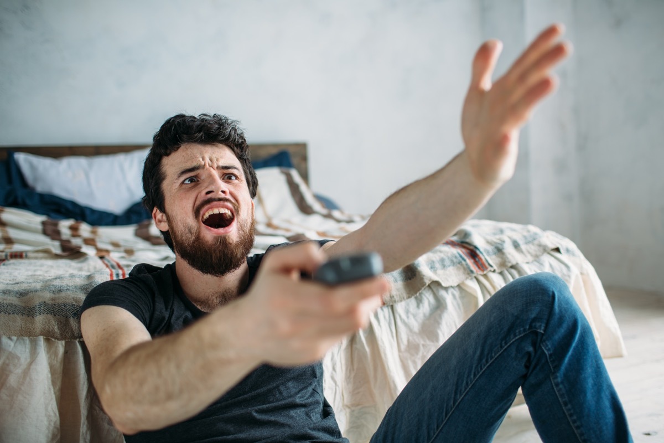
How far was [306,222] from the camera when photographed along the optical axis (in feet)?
8.41

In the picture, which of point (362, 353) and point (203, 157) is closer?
point (203, 157)

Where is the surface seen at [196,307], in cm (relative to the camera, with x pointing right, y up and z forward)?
(-25, -16, 102)

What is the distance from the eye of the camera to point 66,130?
2.98 meters

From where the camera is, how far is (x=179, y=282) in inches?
43.0

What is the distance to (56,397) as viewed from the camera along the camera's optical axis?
115 cm

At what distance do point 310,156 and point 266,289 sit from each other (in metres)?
3.08

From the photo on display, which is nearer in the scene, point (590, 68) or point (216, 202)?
point (216, 202)

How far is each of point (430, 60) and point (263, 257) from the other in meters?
2.97

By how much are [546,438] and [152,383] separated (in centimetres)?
67

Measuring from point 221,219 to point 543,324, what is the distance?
0.67 metres

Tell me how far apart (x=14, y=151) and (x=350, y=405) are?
90.5 inches

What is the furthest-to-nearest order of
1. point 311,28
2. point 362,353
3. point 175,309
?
point 311,28 → point 362,353 → point 175,309

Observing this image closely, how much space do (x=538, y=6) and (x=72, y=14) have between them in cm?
273

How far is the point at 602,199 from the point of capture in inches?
130

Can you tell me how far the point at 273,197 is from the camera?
9.31ft

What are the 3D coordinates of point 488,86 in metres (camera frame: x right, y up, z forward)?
(0.22, 0.19, 0.78)

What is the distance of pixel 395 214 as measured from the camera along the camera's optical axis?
3.09ft

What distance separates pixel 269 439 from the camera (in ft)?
2.93

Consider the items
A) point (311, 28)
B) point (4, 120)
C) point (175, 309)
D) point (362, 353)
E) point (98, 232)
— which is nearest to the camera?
point (175, 309)

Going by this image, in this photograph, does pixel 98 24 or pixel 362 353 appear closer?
pixel 362 353

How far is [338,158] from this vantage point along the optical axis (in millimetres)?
3598

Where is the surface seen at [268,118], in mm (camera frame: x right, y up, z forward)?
(-391, 633, 3381)
